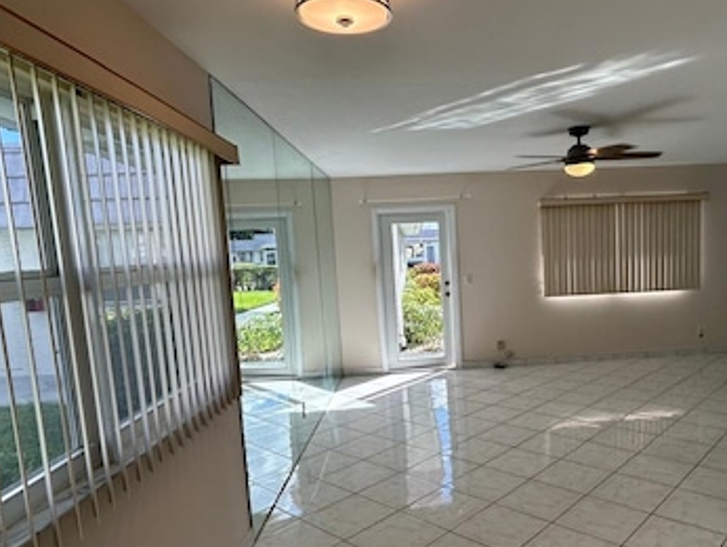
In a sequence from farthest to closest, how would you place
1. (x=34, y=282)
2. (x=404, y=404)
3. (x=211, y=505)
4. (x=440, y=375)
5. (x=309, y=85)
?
(x=440, y=375)
(x=404, y=404)
(x=309, y=85)
(x=211, y=505)
(x=34, y=282)

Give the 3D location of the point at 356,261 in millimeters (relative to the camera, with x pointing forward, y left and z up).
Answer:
(5883, 0, 98)

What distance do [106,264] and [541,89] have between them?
225 centimetres

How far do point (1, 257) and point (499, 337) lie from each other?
5.11 metres

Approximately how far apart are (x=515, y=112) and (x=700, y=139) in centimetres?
209

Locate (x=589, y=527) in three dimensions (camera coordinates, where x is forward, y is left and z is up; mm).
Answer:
(2260, -1136, -1271)

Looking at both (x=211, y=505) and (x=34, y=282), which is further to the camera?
(x=211, y=505)

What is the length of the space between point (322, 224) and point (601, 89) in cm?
333

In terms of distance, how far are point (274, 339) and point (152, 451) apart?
239 cm

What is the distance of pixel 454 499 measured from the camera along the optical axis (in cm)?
274

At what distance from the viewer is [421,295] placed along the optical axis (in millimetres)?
5927

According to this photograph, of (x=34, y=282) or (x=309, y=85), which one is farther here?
(x=309, y=85)

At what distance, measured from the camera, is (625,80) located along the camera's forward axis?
8.36 ft

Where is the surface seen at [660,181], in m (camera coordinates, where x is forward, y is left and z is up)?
(5.42, -3.48, 1.06)

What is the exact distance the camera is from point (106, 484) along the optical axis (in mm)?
1529

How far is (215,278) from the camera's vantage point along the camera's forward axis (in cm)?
239

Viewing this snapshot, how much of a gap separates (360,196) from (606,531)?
4361mm

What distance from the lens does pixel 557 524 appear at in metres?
2.32

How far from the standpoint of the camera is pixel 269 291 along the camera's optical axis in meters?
4.06

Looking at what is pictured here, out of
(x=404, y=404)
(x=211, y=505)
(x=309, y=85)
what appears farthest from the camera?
(x=404, y=404)

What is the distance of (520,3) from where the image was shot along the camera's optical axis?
5.89ft

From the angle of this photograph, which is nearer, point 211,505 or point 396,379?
point 211,505

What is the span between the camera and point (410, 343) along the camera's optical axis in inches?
236
